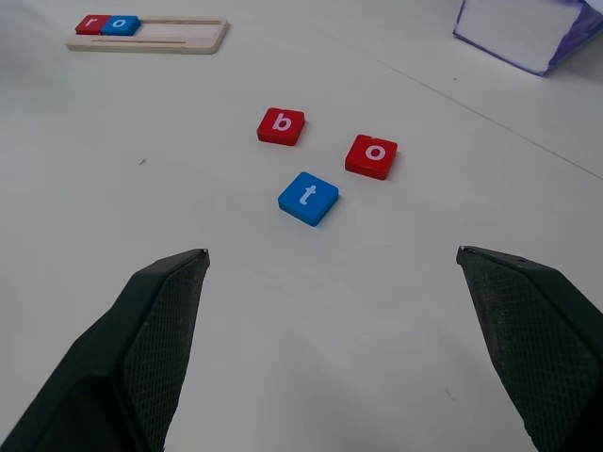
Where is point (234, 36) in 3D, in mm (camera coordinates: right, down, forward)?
(-66, -201, 391)

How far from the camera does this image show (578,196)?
25.4 cm

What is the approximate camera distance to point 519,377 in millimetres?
76

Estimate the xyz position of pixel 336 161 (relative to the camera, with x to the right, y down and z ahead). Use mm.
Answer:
(31, -49, 285)

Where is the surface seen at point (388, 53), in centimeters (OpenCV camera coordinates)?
(9.0, -16.9, 36.2)

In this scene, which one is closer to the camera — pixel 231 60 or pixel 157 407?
pixel 157 407

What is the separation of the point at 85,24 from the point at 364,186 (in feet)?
1.195

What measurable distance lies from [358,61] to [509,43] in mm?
132

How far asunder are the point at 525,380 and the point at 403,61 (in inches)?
13.46

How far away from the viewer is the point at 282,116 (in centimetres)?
29.3

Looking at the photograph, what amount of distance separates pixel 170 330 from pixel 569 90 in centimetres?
38.2

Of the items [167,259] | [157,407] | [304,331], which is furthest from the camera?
[304,331]

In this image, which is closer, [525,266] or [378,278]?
[525,266]

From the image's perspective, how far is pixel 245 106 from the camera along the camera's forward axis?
0.328 metres

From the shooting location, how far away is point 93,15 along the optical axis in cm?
41.2

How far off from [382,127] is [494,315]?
23.9 centimetres

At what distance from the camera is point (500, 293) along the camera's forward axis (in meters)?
0.084

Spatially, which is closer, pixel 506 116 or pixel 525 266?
pixel 525 266

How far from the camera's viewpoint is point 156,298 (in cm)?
7.0

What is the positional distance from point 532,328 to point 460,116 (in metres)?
0.275

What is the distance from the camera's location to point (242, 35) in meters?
0.391

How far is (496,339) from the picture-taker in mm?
86

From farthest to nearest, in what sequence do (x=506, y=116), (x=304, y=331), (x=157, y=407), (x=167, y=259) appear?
(x=506, y=116) > (x=304, y=331) > (x=167, y=259) > (x=157, y=407)
